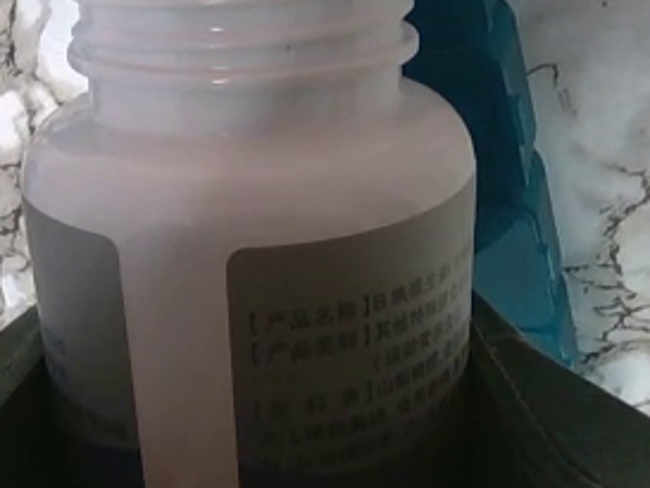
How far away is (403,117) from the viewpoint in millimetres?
92

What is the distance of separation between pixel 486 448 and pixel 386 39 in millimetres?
40

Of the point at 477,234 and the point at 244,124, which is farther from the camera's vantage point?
the point at 477,234

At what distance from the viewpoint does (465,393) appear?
10.5 centimetres

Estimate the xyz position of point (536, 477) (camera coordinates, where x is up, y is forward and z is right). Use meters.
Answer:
(-0.017, 0.069, 0.015)

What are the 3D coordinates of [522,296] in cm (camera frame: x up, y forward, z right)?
(-0.9, 16.1, 3.4)

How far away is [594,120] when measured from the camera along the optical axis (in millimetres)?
156

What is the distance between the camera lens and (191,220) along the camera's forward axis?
0.083 m

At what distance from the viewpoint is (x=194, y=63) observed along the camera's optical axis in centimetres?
8.3

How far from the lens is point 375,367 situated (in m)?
0.092

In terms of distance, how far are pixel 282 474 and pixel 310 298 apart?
0.76 inches

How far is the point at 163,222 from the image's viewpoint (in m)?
0.083

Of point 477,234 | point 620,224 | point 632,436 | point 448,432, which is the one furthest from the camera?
point 620,224

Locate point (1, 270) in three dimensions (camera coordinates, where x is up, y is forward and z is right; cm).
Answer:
(-0.7, 25.3, -8.8)

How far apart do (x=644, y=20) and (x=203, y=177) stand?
0.087 metres

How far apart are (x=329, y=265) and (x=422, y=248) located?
10 mm

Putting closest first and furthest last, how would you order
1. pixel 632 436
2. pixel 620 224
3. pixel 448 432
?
pixel 632 436, pixel 448 432, pixel 620 224

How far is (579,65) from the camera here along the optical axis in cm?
14.9

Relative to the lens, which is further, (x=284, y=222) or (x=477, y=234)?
(x=477, y=234)

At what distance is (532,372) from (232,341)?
33mm

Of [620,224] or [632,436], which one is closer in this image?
[632,436]

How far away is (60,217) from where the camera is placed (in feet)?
0.293
